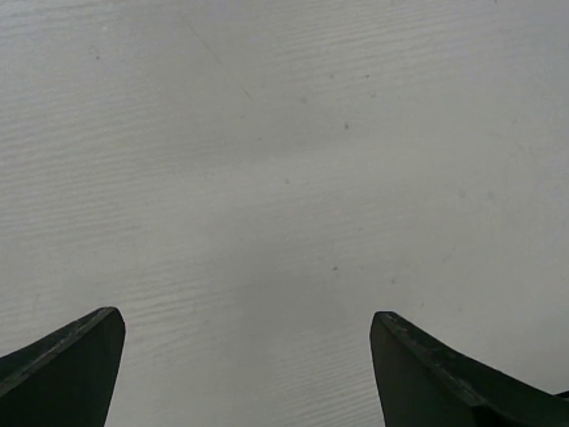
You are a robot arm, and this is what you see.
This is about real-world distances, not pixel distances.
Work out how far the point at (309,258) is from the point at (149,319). approximately 8.7 cm
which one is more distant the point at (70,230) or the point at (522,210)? the point at (522,210)
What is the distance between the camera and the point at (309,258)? approximately 26.6 cm
